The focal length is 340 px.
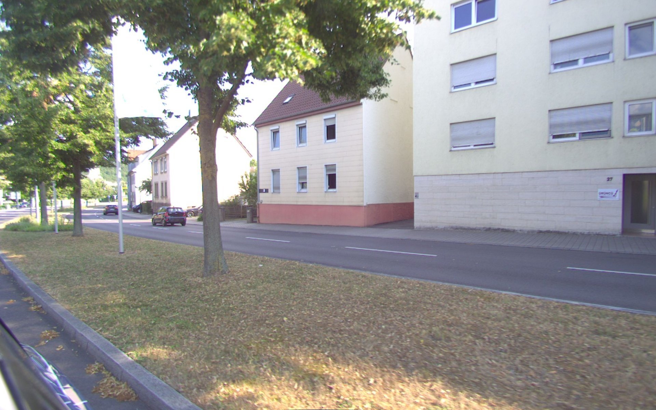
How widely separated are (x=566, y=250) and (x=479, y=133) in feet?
21.5

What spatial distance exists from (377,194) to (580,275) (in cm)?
1332

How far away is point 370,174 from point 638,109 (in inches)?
441

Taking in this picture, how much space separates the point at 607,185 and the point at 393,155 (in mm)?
10940

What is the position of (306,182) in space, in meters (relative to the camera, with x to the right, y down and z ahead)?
(-1.01, -1.32, 21.58)

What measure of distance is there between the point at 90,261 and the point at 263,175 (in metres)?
16.1

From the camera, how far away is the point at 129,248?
36.1 ft

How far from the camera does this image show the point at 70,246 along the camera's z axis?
12021mm

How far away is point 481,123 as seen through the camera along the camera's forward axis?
14964 mm

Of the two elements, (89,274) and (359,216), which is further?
(359,216)

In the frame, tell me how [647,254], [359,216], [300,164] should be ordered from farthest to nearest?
1. [300,164]
2. [359,216]
3. [647,254]

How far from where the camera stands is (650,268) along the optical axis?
24.3ft

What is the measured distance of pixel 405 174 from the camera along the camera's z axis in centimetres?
2244

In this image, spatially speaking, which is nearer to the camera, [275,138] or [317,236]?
[317,236]

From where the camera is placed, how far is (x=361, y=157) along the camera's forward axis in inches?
740

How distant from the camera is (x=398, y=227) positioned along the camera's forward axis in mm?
18954

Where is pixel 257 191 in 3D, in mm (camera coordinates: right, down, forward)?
(-4716, -881, 24674)

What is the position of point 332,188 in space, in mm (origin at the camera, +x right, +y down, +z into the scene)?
(627, -989, 23009)

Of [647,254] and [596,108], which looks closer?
[647,254]

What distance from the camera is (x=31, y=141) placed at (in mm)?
11602

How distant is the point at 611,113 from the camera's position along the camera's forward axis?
12.2 m

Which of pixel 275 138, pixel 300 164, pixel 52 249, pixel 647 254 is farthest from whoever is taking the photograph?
pixel 275 138

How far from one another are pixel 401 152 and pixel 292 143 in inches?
278
